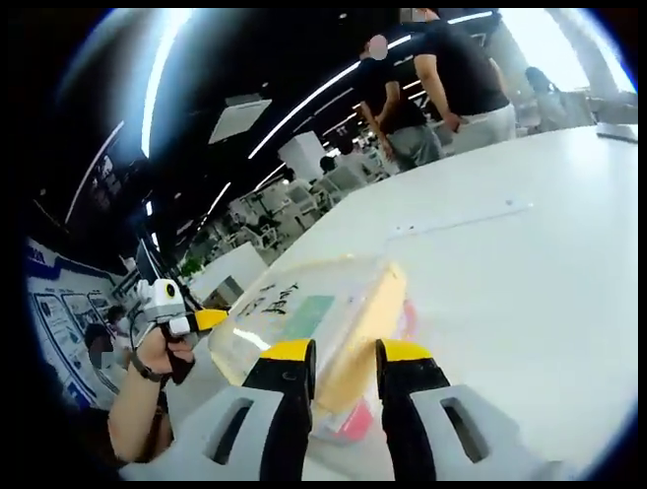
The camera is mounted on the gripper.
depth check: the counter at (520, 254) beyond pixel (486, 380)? Yes
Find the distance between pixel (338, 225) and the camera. Around 27.5 in
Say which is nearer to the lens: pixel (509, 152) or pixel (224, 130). Pixel (509, 152)
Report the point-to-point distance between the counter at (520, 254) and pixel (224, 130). Around 146.2 in
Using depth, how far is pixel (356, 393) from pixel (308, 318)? Around 2.8 in
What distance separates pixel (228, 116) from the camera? Around 89.8 in
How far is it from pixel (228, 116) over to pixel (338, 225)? Around 116.7 in
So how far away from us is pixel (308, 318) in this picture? Around 6.2 in
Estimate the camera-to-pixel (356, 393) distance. Around 4.3 in
